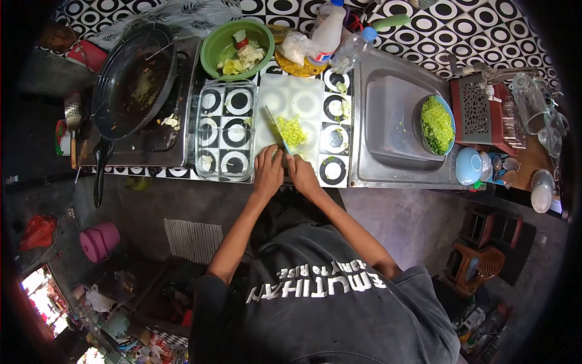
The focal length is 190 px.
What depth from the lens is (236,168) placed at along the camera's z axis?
543mm

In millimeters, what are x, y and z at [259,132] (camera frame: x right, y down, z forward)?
(-92, -130, 543)

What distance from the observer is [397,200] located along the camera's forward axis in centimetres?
148.9

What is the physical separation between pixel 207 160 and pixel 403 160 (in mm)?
732

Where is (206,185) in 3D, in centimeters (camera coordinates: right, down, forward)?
(-63.5, 6.6, 131.7)

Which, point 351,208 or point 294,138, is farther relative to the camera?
point 351,208

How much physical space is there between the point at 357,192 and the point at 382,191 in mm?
252

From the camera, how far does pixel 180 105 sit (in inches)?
15.67

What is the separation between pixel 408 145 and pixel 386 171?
12.5cm

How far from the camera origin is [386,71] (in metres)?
0.536

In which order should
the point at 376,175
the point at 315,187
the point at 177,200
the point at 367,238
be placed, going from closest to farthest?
the point at 367,238, the point at 315,187, the point at 376,175, the point at 177,200

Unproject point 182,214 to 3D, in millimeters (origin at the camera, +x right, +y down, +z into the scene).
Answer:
(-877, 309, 1317)

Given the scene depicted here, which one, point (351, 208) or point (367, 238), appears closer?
point (367, 238)

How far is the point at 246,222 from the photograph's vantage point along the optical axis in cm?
44.6

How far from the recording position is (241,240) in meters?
0.424

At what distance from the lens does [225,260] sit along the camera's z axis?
1.218 ft

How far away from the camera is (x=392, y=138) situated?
0.538 meters

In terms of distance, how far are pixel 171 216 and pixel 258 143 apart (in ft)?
4.128

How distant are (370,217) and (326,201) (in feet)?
4.144

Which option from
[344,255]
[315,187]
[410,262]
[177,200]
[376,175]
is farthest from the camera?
[410,262]

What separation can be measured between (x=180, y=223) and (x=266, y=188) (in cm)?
124.7

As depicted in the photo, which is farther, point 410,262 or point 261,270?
point 410,262

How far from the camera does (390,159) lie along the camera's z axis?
0.667m
